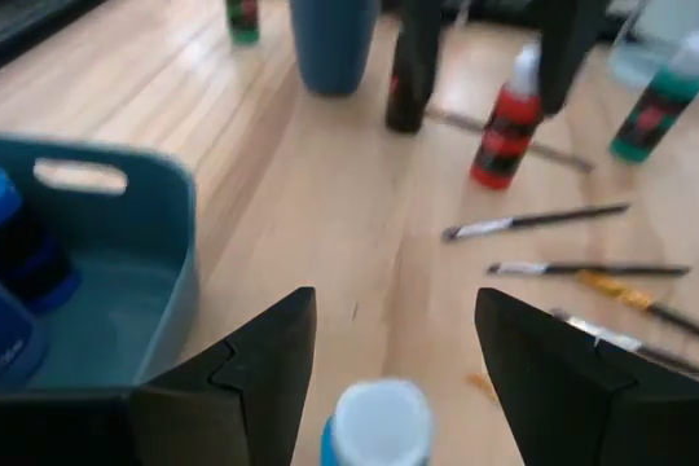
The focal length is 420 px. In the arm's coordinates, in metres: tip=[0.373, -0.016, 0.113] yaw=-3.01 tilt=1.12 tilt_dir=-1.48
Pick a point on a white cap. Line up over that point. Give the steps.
White cap: pixel (381, 422)
Spot straight below the gripper: (360, 456)
Gap right in the image ~ -0.003 m
Gap up in the image ~ -0.021 m (as if seen from straight overhead; perspective puts the point's pixel above the landing spot)
Image right, in the arm's axes = (cos(yaw), sin(yaw)) = (cos(-3.01), sin(-3.01)) = (-0.991, -0.131)
Image up, in the arm's axes = (-sin(yaw), cos(yaw)) = (0.131, -0.991)
Move = gap right * image right + gap up * image up = -0.003 * (-0.991, -0.131) + (-0.021) * (0.131, -0.991) = (0.000, 0.021) m
Target = tip + move = (0.373, -0.016) + (0.000, 0.021) = (0.373, 0.005) m
Length of the move = sqrt(0.000**2 + 0.021**2) = 0.021 m
Lined up before the move (within 0.02 m)? 0.021 >= 0.02, so no
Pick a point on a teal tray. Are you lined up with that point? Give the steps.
Teal tray: pixel (126, 232)
Spot straight below the gripper: (360, 456)
Gap right in the image ~ -0.137 m
Gap up in the image ~ 0.104 m
Image right, in the arm's axes = (cos(yaw), sin(yaw)) = (cos(-3.01), sin(-3.01)) = (-0.991, -0.131)
Image up, in the arm's axes = (-sin(yaw), cos(yaw)) = (0.131, -0.991)
Move = gap right * image right + gap up * image up = -0.137 * (-0.991, -0.131) + 0.104 * (0.131, -0.991) = (0.149, -0.085) m
Target = tip + move = (0.373, -0.016) + (0.149, -0.085) = (0.522, -0.101) m
Length of the move = sqrt(0.149**2 + (-0.085)**2) = 0.172 m
Lined up (within 0.02 m)? 0.172 >= 0.02, so no
